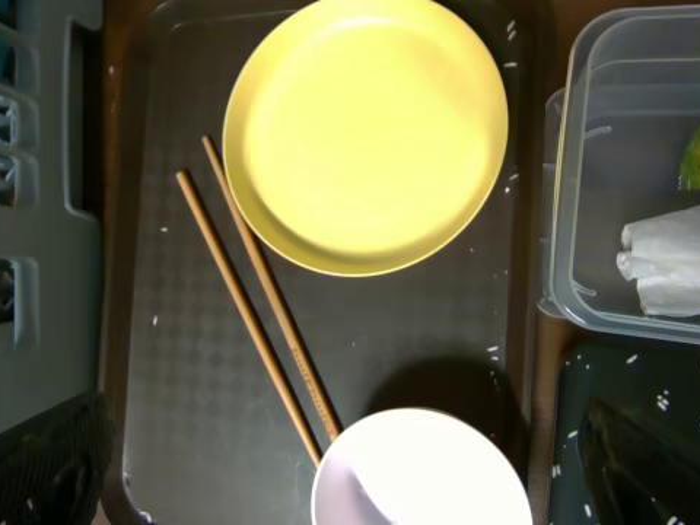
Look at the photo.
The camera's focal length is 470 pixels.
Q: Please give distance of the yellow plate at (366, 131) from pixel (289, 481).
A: approximately 24.3 cm
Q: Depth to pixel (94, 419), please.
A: approximately 8.9 cm
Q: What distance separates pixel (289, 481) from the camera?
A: approximately 32.2 cm
